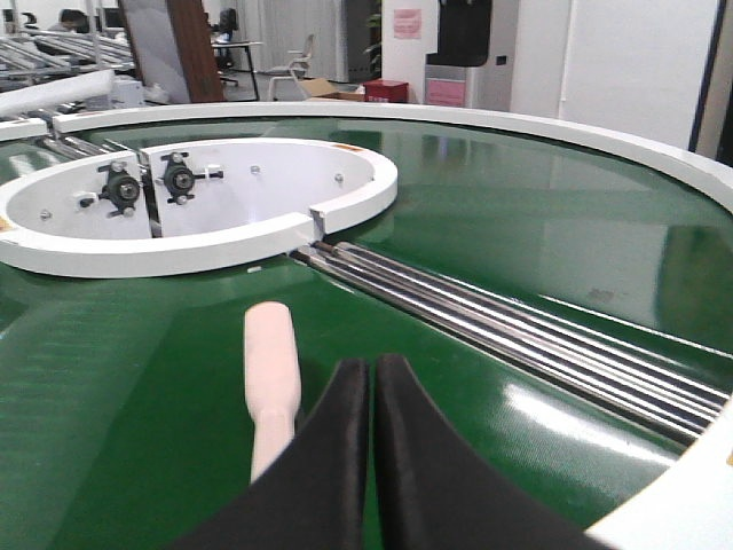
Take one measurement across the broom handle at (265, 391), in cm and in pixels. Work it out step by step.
Real size ≈ 3.8 cm
Opposite edges: (245, 392), (300, 390)
Size in pixels = √((300 - 245)² + (392 - 390)²) = 55 px
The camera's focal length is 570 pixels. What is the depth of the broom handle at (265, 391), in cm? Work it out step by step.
Depth = focal length · real size / size in pixels = 570 · 3.8 / 55 = 39.4 cm
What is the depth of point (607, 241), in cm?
75.9
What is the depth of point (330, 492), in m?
0.070
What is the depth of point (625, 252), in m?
0.721
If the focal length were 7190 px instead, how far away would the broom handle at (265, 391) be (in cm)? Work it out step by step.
Depth = focal length · real size / size in pixels = 7190 · 3.8 / 55 = 496.8 cm
